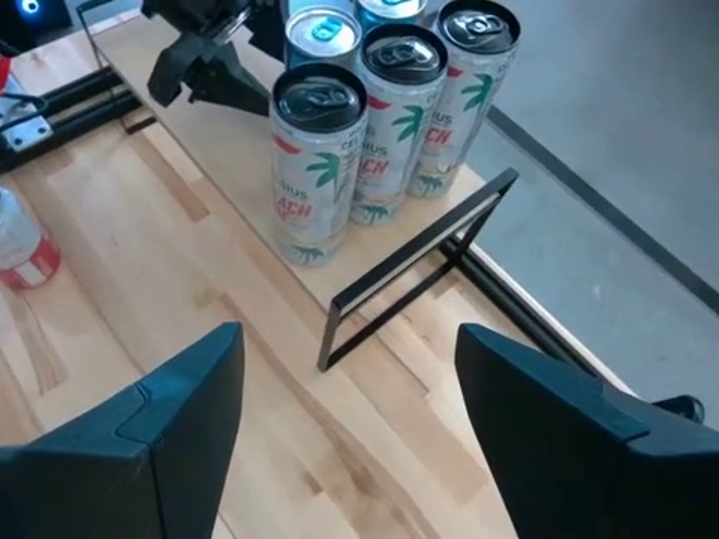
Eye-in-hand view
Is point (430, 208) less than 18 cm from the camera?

no

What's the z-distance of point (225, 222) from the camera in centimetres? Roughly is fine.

58 cm

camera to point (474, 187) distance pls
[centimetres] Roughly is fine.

45 cm

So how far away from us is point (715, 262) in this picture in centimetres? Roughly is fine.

172 cm

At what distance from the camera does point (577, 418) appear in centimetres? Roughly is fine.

7 cm

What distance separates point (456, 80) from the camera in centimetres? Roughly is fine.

33 cm

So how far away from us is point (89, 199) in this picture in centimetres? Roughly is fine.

57 cm

